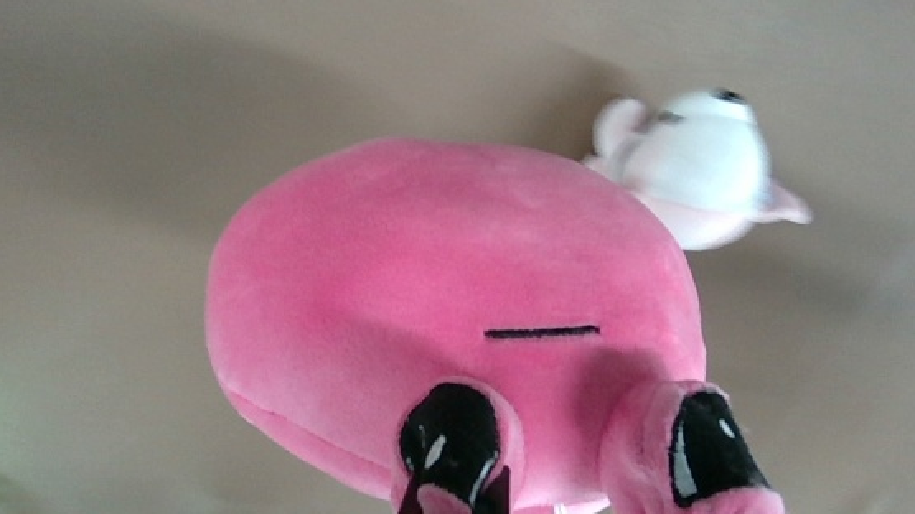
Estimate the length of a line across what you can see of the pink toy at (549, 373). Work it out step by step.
Physical span ≈ 11.4 cm
Endpoints: (318, 465), (698, 315)
Span in pixels = √((698 - 318)² + (465 - 315)²) = 409 px
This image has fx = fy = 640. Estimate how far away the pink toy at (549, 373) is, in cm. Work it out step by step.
Depth = focal length · physical span / span in pixels = 640 · 11.4 / 409 = 17.8 cm
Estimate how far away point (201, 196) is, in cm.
52.3
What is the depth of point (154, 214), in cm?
52.3
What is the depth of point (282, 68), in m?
0.489
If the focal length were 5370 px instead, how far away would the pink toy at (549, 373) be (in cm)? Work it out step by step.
Depth = focal length · physical span / span in pixels = 5370 · 11.4 / 409 = 149.7 cm
